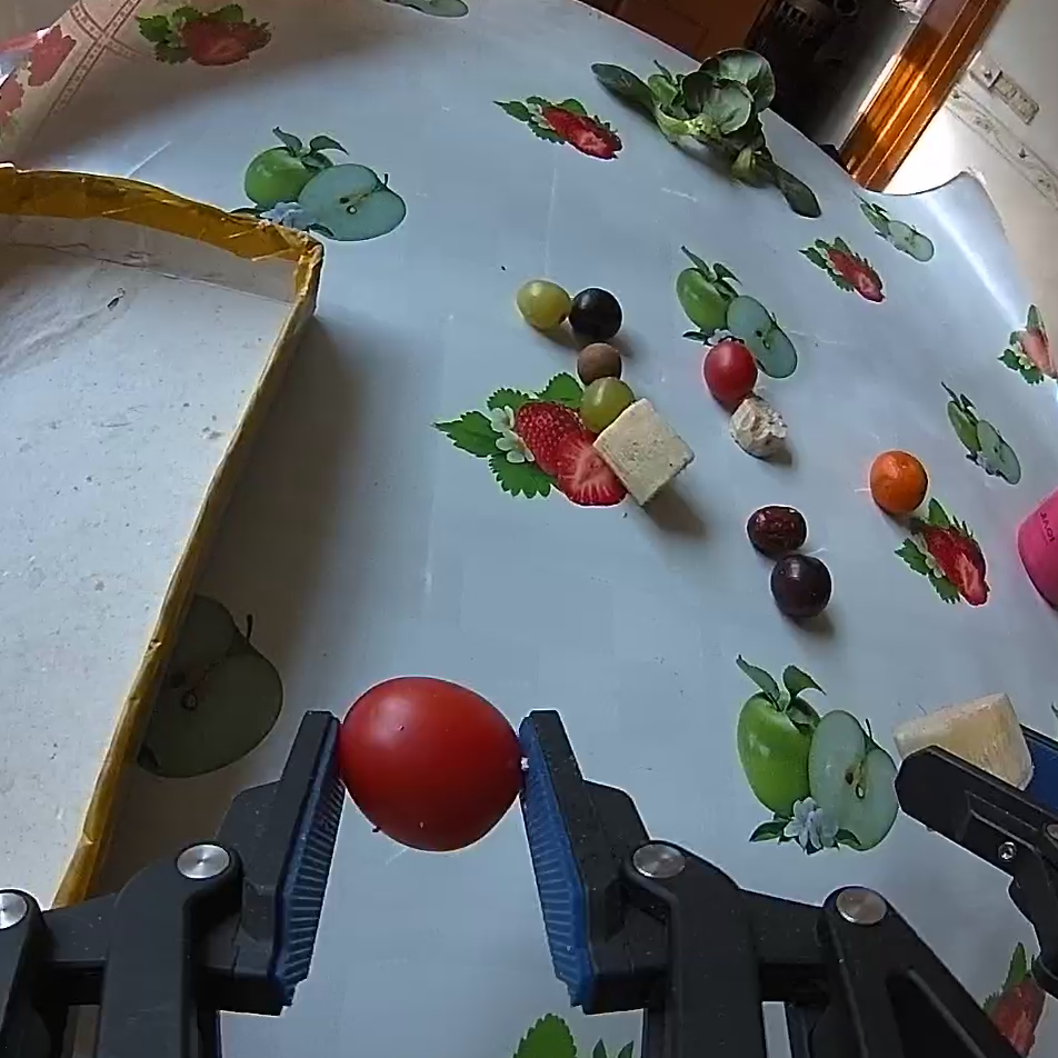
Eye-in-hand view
For the red date, the stationary target, which direction must the red tomato near (429, 762) be moved horizontally in the image?
A. left
B. right
-> B. right
In the picture, does the path from the dark grape to the tangerine go down or up?
A. up
B. down
-> B. down
Is the red tomato near (429, 762) narrow enough for fingers limited to a 60 millimeters opening?
A. No
B. Yes
-> B. Yes
If the robot picked up the red tomato near (429, 762), which horizontal direction would it need to carry it to reach the tangerine?
A. left
B. right
-> B. right
to bring the red tomato near (429, 762) to the dark plum, closer to camera or farther from camera?
A. farther
B. closer
-> A. farther
